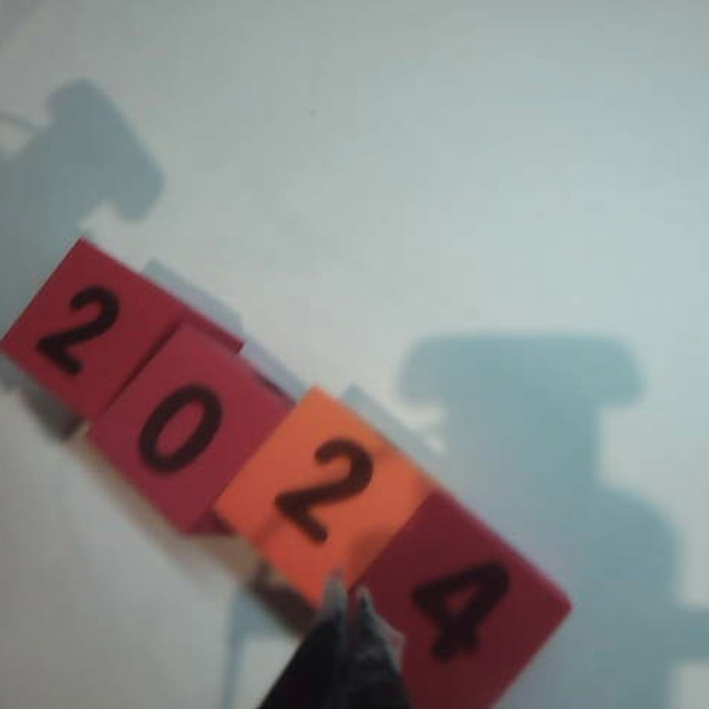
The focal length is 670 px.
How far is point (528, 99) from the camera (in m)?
0.280
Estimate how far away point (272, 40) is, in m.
0.312
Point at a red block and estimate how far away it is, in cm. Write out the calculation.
Position in the image: (474, 609)
Edges: (380, 556), (518, 672)
Size in the image = sqrt((518 - 380)^2 + (672 - 556)^2) = 180 px
True size: about 4.8 cm
Depth = focal length * true size / size in the image = 670 * 4.8 / 180 = 17.9 cm
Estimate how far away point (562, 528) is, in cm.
23.5
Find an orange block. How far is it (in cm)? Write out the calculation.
Position in the image: (327, 491)
Edges: (267, 559), (379, 433)
Size in the image = sqrt((379 - 267)^2 + (559 - 433)^2) = 169 px
True size: about 5.0 cm
Depth = focal length * true size / size in the image = 670 * 5.0 / 169 = 19.8 cm
